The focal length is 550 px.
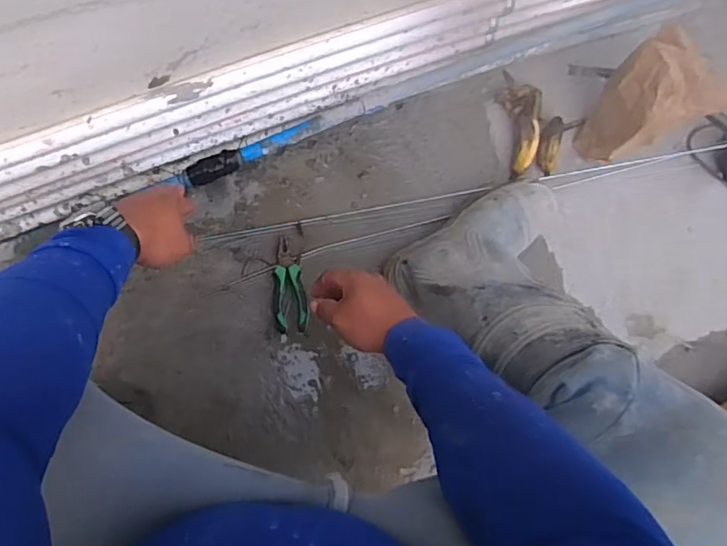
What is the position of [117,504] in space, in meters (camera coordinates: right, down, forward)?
(-0.168, 0.158, 0.348)

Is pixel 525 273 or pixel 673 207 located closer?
pixel 525 273

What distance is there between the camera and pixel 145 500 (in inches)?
14.45

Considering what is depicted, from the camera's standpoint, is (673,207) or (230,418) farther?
(673,207)

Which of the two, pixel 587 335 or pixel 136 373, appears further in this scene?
pixel 136 373

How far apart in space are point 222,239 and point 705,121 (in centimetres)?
87.1

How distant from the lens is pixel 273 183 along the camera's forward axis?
91.0 centimetres

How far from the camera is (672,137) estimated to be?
1016 millimetres

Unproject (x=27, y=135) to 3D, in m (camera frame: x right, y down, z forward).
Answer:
(-0.375, -0.152, 0.571)

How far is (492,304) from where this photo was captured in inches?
27.68

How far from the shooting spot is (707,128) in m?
1.066

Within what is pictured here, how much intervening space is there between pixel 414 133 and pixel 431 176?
0.081 meters

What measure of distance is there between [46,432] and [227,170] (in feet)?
1.686

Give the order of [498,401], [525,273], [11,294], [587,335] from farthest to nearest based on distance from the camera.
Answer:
1. [525,273]
2. [587,335]
3. [498,401]
4. [11,294]

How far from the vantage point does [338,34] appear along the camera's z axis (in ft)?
2.181

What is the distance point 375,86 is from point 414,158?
0.545 ft

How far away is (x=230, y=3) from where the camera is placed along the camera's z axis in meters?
0.538

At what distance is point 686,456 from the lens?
494 mm

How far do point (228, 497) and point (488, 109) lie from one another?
31.56 inches

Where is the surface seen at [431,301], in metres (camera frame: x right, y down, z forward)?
(0.087, 0.042, 0.777)

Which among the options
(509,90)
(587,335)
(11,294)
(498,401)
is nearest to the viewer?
(11,294)

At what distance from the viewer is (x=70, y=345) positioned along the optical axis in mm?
352

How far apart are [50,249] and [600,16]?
899 mm
